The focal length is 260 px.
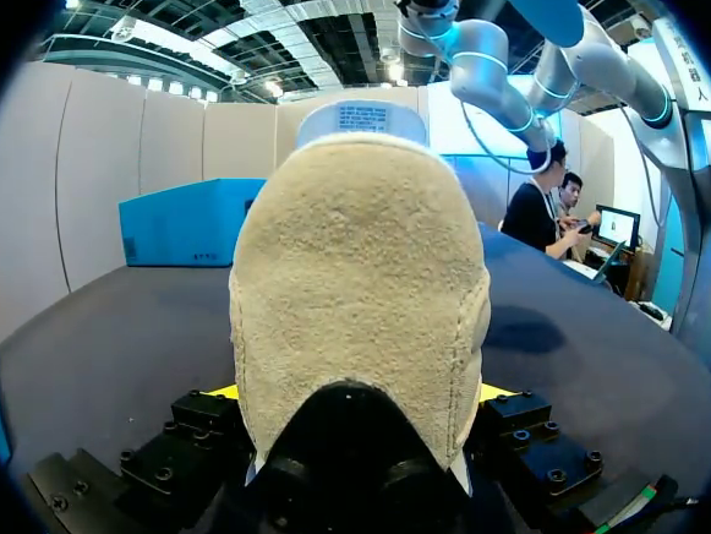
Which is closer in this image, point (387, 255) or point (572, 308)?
point (387, 255)

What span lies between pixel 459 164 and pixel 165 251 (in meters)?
2.063

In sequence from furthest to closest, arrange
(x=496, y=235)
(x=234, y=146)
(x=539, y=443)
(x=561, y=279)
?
(x=234, y=146) > (x=496, y=235) > (x=561, y=279) > (x=539, y=443)

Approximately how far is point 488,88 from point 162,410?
57.8 cm

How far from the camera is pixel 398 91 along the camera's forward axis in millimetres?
1958

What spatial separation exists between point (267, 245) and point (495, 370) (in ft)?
0.546

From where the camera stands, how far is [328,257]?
2.36 inches

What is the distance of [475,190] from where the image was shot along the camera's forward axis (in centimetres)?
193.8

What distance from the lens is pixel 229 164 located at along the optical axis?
89.26 inches

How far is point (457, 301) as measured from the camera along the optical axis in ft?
0.198

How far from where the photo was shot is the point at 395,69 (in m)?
4.586

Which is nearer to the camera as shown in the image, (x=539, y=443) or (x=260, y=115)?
(x=539, y=443)

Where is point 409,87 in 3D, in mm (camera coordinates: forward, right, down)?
(1917, 473, -1648)

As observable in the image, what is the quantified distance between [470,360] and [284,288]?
0.167 feet

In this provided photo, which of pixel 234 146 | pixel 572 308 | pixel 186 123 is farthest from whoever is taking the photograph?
pixel 234 146

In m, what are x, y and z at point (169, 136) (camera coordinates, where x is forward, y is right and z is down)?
(1.542, -1.554, -1.114)

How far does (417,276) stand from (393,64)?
6.352 meters

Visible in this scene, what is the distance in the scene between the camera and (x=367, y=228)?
2.33 inches

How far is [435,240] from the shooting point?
0.060m

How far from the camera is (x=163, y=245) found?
37.8cm

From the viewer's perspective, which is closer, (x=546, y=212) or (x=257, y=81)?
(x=546, y=212)

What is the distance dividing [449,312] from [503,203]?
226.3cm

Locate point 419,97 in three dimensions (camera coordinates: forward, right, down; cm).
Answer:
(191.2, 55.2, -153.0)
